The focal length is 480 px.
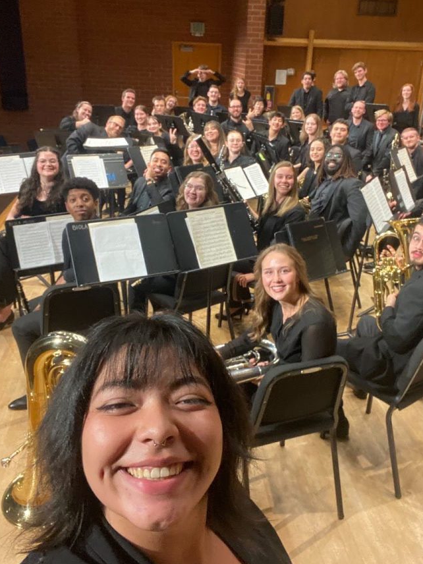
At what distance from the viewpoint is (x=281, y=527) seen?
7.77ft

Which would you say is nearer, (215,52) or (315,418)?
(315,418)

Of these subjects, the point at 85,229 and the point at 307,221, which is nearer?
the point at 85,229

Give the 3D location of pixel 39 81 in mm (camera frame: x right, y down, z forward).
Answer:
(-3443, -4033, 9795)

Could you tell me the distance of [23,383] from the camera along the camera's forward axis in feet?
11.1

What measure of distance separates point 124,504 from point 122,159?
14.9 ft

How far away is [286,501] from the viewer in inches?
98.7

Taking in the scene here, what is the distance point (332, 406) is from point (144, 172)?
11.1 ft

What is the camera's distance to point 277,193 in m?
4.08

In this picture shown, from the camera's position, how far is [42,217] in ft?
10.7

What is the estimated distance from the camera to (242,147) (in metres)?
5.38

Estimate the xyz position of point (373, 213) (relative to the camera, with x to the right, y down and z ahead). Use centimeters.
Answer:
(130, -55, 384)

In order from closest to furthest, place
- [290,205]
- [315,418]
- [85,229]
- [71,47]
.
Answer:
[315,418]
[85,229]
[290,205]
[71,47]

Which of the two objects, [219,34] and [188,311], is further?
[219,34]

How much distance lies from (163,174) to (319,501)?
10.4 ft

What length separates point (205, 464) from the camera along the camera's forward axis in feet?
2.74

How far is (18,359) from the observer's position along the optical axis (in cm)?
364

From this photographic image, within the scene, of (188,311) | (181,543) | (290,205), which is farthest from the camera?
(290,205)

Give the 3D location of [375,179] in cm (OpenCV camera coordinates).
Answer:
(137, -85, 398)

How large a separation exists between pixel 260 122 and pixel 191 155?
202 cm

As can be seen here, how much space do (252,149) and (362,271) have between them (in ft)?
9.04

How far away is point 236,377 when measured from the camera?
2.48m

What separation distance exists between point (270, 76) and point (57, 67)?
4.32m
